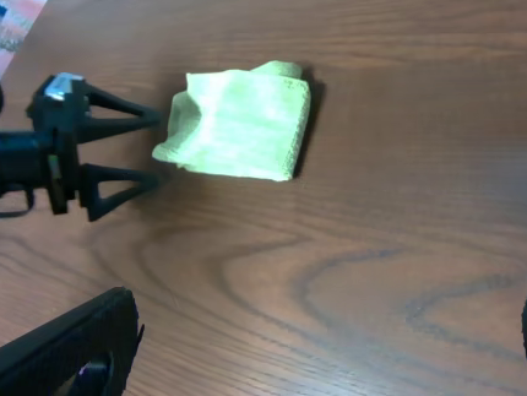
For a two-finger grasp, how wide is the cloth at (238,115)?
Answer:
It measures about 4.2 in.
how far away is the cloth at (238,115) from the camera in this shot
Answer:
Roughly 16.0 in from the viewpoint.
